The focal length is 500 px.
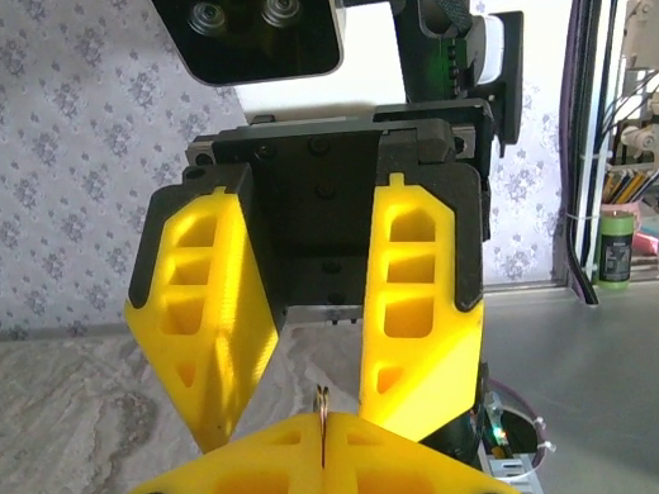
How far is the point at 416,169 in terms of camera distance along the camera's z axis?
0.422 feet

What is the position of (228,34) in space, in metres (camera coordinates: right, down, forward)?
(-0.025, -0.053, 0.125)

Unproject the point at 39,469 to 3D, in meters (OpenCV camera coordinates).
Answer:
(-0.327, 0.251, 0.540)

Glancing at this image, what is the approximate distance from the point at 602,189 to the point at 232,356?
0.707m

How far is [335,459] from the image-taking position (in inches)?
2.84

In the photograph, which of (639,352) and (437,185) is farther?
(639,352)

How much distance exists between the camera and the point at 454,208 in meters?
0.121

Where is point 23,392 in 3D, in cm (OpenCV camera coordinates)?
(-42.7, 20.2, 67.0)

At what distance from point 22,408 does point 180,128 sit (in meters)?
0.440

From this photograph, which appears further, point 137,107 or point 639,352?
point 137,107

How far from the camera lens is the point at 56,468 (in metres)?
0.540

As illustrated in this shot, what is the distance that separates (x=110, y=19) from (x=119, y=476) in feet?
1.893

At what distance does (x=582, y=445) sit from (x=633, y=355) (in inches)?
6.91

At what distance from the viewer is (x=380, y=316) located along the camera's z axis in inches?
4.24

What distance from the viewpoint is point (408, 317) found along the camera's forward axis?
4.40 inches

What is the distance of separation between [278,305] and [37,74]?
71.0 centimetres

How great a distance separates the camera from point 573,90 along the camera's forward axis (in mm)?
650

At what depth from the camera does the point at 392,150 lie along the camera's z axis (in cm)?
13.3

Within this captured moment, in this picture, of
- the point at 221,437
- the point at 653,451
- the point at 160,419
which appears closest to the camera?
the point at 221,437

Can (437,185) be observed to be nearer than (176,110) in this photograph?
Yes

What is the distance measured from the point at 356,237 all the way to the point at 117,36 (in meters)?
0.654

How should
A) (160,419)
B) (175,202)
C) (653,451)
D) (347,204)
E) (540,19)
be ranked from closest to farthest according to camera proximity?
(175,202) < (347,204) < (653,451) < (160,419) < (540,19)

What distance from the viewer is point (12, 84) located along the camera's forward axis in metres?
0.701
